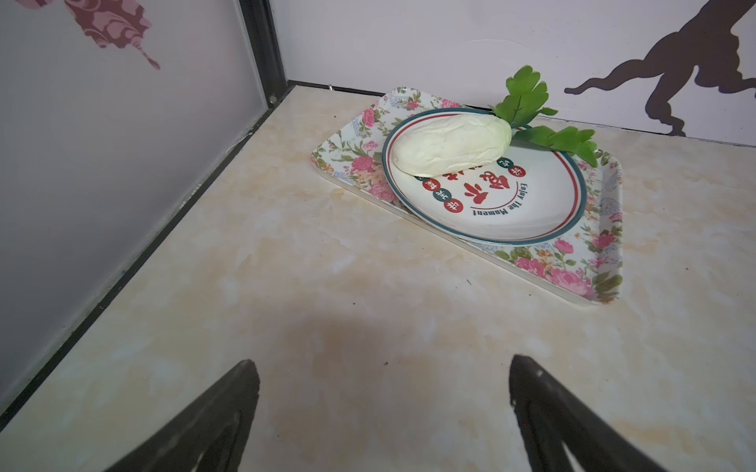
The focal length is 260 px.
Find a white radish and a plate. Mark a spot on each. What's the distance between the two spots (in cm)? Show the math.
White radish: at (449, 147), depth ≈ 24.4 cm
Plate: at (532, 204), depth ≈ 25.1 cm
Offset in the image plane ≈ 9.4 cm
Depth offset = 25.1 - 24.4 = 0.7 cm
Distance = √(offset in the image plane² + depth offset²) = √(9.4² + 0.7²) = 9.4 cm
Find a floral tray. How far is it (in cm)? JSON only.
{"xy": [609, 245], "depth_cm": 22.9}
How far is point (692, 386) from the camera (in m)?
0.17
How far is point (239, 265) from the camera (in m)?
0.21
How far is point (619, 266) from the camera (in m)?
0.21
